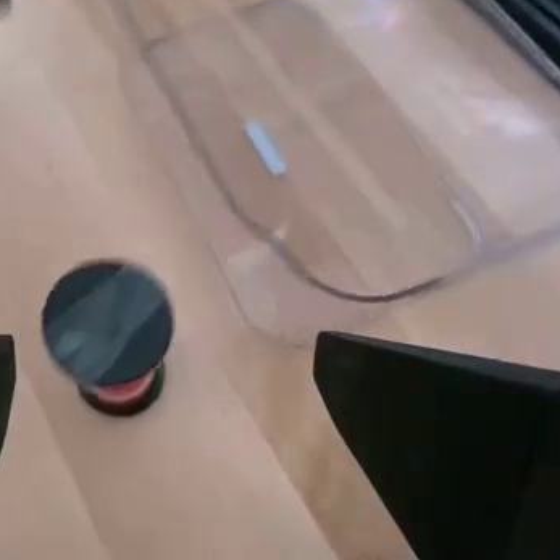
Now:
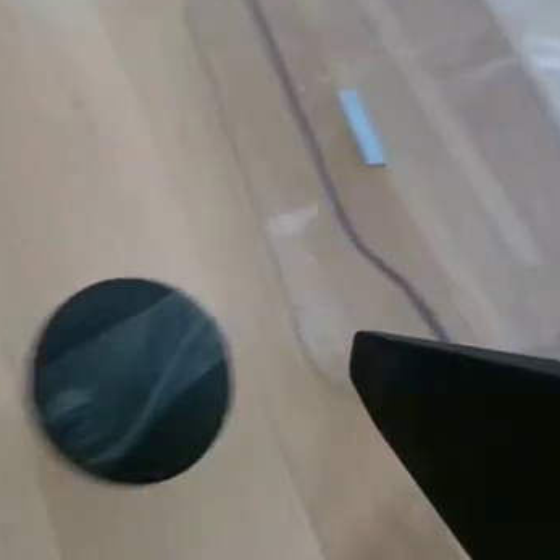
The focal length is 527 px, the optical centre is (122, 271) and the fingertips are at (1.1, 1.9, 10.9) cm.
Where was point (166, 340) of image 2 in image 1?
[126, 295]
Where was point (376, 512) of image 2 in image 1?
[319, 429]
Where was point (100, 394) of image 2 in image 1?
[87, 334]
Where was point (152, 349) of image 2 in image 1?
[117, 302]
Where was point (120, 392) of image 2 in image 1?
[100, 332]
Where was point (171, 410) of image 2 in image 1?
[135, 336]
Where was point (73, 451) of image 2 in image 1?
[76, 371]
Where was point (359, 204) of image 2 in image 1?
[270, 206]
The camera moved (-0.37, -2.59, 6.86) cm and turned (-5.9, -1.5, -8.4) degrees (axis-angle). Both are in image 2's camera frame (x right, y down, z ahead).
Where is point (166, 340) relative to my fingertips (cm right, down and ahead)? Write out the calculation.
Match in image 1: (126, 295)
Lens distortion: small
With the camera's turn undone = (126, 295) rotated by (5.9, 1.5, 8.4) degrees = (140, 242)
Parallax in y = 242 - 340 = -98 px
Pixels from centre = 242 - 271 = -29 px
Depth = (focal length * move down - pixels from centre * move ahead) / parallax = (527 * (-2.59) - (-29) * 6.86) / (-98) = (-1364.93 - (-198.94)) / (-98) = -1165.99 / (-98) = 11.9 cm
Right of the camera = (x - centre x) * depth / focal length = (166 - 122) * 11.9 / 527 = 1.0 cm
Down from the camera = (y - centre y) * depth / focal length = (340 - 271) * 11.9 / 527 = 1.6 cm
Offset = (right, down, depth) - fingertips = (1.0, 1.6, 11.9) - (1.1, 1.9, 10.9) = (-0.1, -0.3, 1.0) cm
Would closing now pinch that exact spot? maybe
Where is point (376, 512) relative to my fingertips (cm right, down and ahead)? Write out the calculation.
Match in image 1: (319, 429)
Lens distortion: small
With the camera's turn undone = (319, 429) rotated by (5.9, 1.5, 8.4) degrees = (308, 400)
Parallax in y = 400 - 512 = -112 px
Pixels from centre = 400 - 271 = 129 px
Depth = (focal length * move down - pixels from centre * move ahead) / parallax = (527 * (-2.59) - 129 * 6.86) / (-112) = (-1364.93 - 884.94) / (-112) = -2249.87 / (-112) = 20.1 cm
Right of the camera ≈ 9.8 cm
Down from the camera ≈ 9.3 cm
Offset = (right, down, depth) - fingertips = (9.8, 9.3, 20.1) - (1.1, 1.9, 10.9) = (8.7, 7.4, 9.2) cm
Would closing now pinch that exact spot? no
